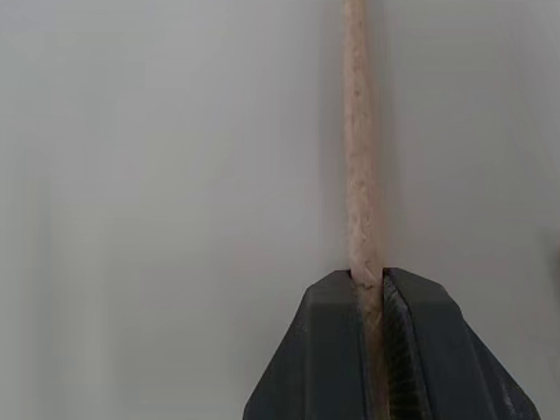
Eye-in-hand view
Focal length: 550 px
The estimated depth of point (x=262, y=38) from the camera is 12.1 cm.
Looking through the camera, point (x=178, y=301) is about 10.3 cm away.
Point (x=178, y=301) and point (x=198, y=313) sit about 0.5 cm from each other.
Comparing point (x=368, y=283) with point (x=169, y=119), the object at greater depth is point (x=169, y=119).
